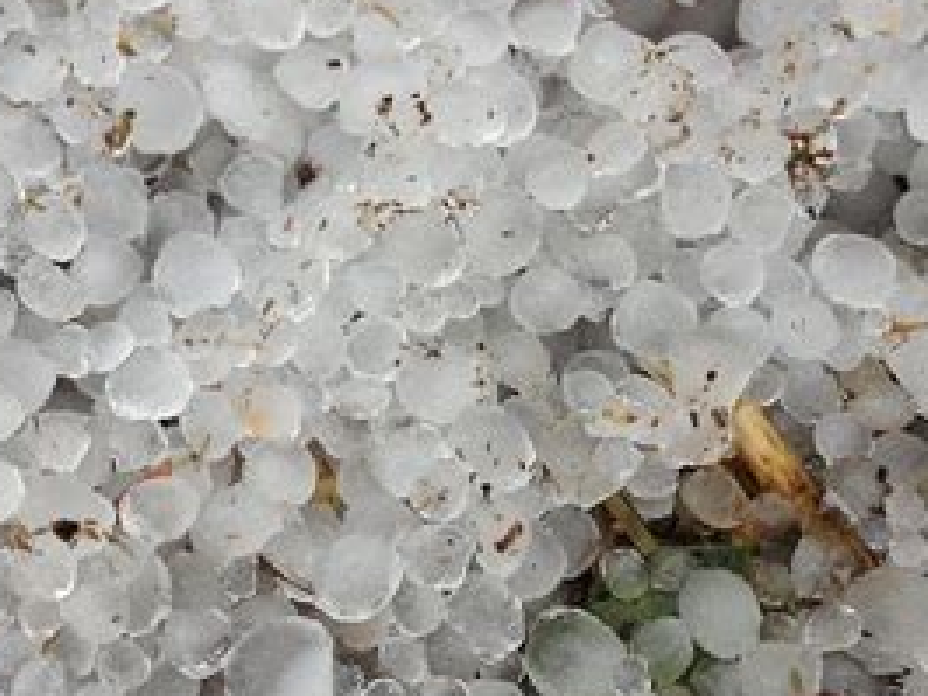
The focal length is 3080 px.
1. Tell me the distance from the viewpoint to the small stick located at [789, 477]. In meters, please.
0.230 m
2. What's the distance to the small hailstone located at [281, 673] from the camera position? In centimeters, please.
21.9 cm
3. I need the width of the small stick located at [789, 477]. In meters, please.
0.003 m
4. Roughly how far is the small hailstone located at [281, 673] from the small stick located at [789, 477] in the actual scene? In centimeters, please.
4.1 cm
